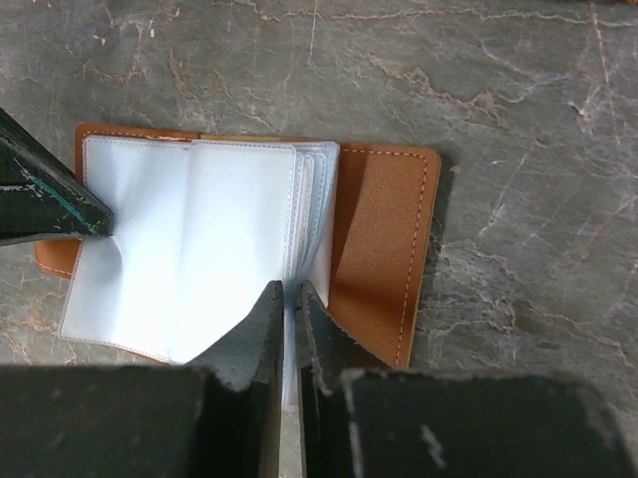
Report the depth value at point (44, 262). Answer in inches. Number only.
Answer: 8
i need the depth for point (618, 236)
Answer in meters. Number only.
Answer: 0.13
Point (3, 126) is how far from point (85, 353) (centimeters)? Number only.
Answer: 12
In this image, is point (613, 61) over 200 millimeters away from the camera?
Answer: no
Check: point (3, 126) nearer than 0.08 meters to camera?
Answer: no
